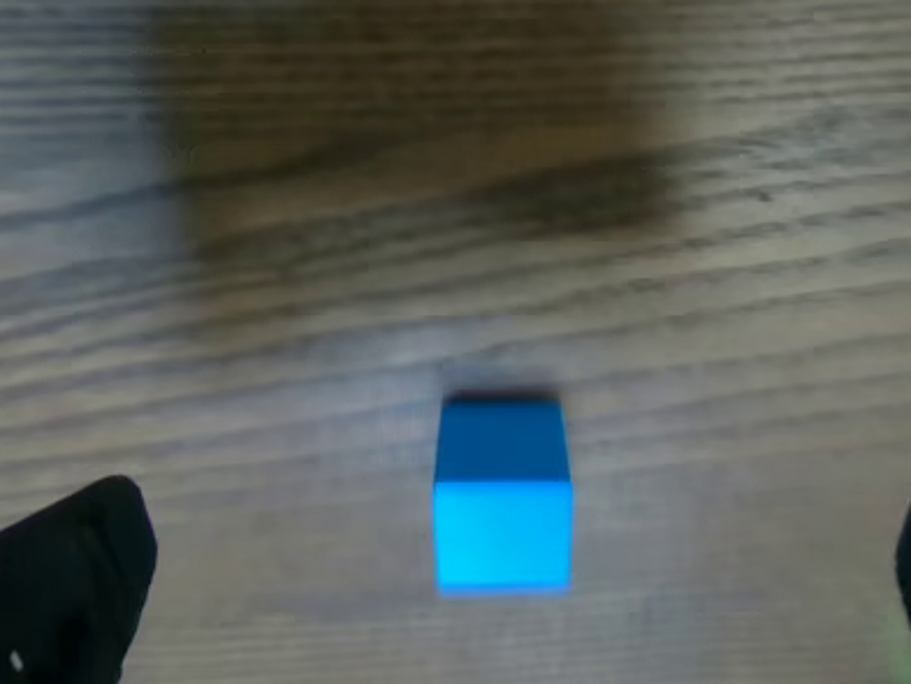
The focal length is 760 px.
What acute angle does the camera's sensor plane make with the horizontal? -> 30°.
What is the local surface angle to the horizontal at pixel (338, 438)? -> 0°.
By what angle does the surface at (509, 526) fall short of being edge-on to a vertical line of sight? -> 89°.
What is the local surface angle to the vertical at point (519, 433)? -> 3°.
